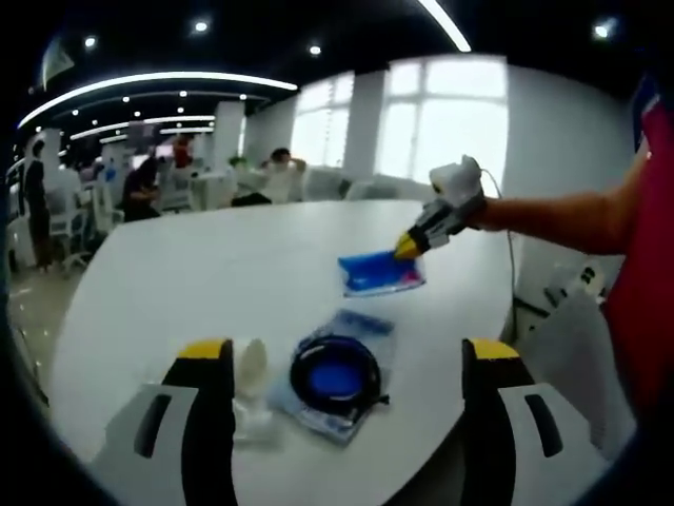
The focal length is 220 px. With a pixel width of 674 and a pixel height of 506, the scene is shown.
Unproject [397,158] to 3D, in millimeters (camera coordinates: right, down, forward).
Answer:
(671, -1159, 2710)

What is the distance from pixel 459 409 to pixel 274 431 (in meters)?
0.23

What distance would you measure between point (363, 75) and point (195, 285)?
12.044 feet

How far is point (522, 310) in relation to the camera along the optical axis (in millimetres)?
1734

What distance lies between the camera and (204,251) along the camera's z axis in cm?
54.8

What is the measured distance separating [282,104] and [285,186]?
11.096ft

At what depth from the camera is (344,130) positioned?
128.06 inches

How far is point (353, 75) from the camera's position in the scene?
9.440ft

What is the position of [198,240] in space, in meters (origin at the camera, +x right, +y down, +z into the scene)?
(-0.476, -0.021, 0.609)

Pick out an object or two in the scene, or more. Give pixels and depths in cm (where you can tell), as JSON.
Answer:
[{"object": "black cable coil", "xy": [335, 374]}, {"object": "desk", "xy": [211, 263], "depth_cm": 49.3}, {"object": "blue packet", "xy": [377, 272], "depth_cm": 36.5}]

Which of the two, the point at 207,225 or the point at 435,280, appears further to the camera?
the point at 207,225

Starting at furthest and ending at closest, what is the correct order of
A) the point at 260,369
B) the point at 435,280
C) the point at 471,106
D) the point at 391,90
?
the point at 391,90, the point at 471,106, the point at 435,280, the point at 260,369

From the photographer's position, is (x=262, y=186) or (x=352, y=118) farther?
(x=352, y=118)

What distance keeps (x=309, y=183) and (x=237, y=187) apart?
47.88 inches

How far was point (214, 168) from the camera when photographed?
181.32 inches

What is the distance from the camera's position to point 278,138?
4603 mm

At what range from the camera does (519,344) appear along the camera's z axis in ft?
4.21

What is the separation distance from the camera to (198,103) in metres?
3.88
